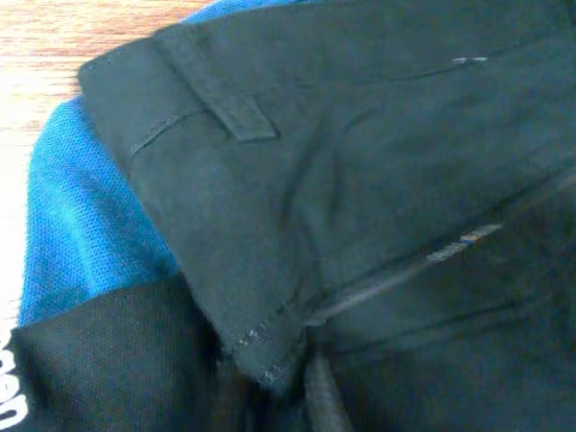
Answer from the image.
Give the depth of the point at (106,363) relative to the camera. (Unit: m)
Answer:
0.100 m.
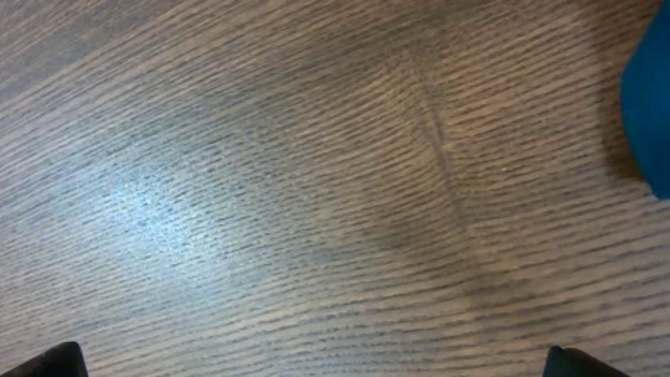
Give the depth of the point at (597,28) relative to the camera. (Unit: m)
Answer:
0.128 m.
